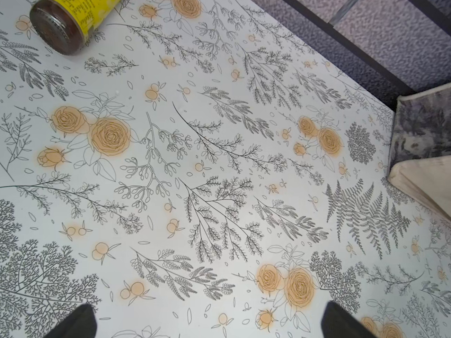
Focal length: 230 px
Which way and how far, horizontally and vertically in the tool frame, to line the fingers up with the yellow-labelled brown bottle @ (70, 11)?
left by 120 mm / up by 121 mm
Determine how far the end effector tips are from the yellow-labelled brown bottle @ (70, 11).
approximately 255 mm
